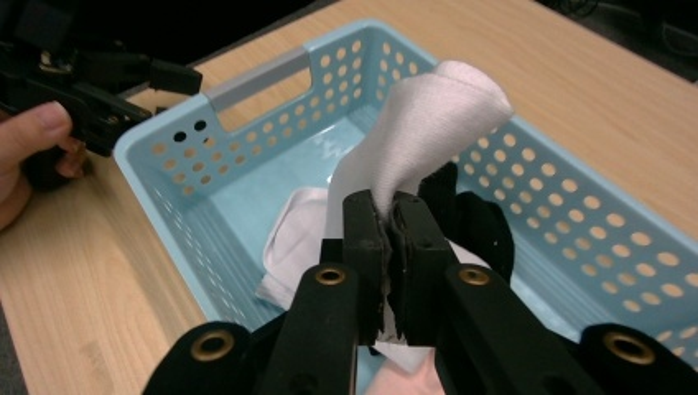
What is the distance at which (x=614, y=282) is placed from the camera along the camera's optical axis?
222mm

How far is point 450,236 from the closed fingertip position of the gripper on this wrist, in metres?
0.14

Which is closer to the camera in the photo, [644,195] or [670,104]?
[644,195]

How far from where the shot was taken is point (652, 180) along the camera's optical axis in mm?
299

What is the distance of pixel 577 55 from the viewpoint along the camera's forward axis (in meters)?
0.38

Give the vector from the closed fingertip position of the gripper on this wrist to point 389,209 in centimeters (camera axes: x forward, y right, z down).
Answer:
(-0.5, 0.3, -0.3)

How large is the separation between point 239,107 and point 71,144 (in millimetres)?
139

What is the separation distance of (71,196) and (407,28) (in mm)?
369

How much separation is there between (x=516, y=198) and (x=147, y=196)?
235mm

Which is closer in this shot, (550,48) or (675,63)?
(550,48)

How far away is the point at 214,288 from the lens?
7.69 inches

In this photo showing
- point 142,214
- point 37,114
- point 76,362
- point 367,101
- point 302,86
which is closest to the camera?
point 37,114

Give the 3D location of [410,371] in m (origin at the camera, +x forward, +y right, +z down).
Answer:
(0.203, 0.035, 0.099)

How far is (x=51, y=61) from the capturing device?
22.1 cm

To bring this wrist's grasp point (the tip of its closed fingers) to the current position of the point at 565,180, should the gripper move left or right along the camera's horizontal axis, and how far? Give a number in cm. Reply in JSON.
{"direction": "right", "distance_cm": 12.1}

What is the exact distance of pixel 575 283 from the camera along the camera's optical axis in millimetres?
246

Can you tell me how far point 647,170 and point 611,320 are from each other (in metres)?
0.15

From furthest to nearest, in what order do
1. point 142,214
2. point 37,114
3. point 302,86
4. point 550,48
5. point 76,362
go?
point 550,48 → point 302,86 → point 142,214 → point 76,362 → point 37,114

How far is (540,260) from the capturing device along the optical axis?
0.843 feet

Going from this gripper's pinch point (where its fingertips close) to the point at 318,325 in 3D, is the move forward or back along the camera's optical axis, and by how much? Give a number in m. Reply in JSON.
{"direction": "back", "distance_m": 0.054}

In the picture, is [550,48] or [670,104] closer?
[670,104]

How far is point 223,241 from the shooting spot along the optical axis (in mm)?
267

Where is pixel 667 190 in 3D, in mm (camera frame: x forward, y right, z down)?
(294, 264, -6)

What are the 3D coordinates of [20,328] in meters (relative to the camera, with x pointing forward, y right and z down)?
(0.237, -0.218, 0.087)

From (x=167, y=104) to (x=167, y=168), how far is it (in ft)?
0.45

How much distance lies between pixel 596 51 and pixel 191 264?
450mm

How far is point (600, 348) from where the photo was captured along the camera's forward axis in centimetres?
5.5
